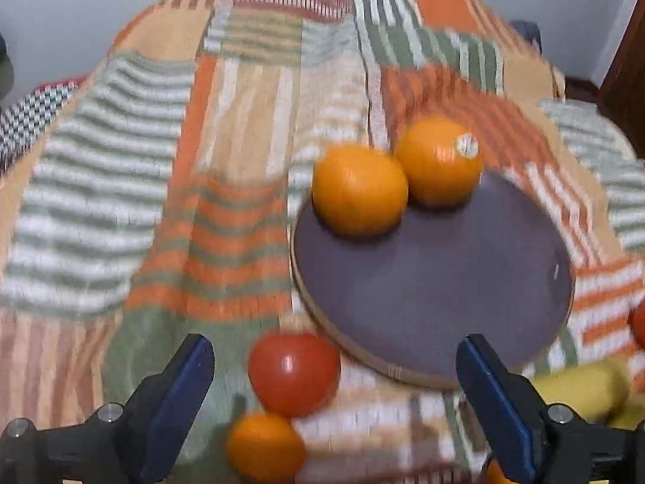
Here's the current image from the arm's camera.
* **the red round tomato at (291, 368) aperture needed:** 4.4 cm
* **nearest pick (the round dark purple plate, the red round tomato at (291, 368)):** the red round tomato
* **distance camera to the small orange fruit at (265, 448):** 13.8 cm
